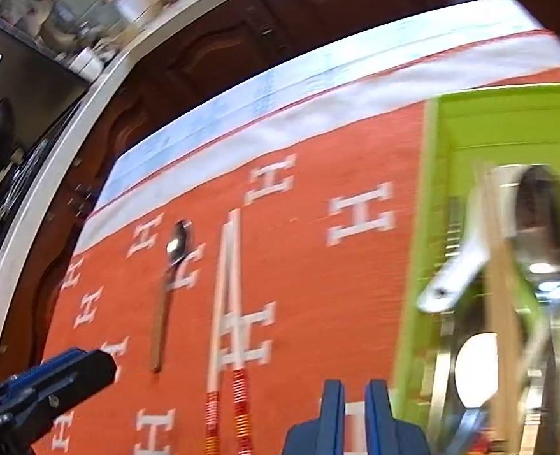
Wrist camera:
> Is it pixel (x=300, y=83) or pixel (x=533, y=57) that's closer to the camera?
pixel (x=533, y=57)
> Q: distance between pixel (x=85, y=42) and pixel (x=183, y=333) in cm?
108.3 cm
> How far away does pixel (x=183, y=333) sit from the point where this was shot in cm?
30.4 cm
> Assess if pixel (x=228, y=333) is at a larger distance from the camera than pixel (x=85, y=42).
no
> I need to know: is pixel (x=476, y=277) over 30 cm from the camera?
no
